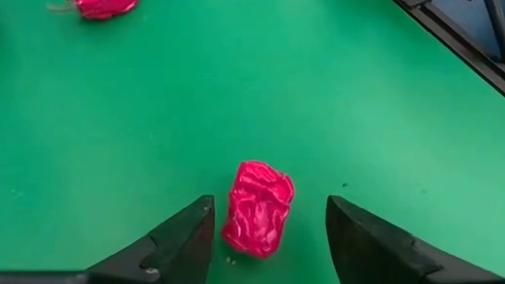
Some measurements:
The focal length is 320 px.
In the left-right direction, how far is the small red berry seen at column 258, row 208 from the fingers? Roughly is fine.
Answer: Left: 6 millimetres.
